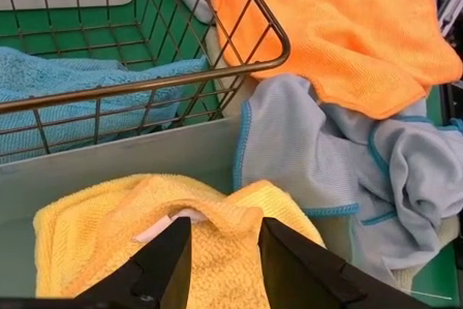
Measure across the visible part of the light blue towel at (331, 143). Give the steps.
Real size: about 17.1 cm
Edges: (254, 93), (444, 217)
Size in the image = sqrt((444 - 254)^2 + (217 - 93)^2) = 227 px
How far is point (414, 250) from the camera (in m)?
0.252
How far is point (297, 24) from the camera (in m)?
0.330
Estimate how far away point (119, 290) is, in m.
0.061
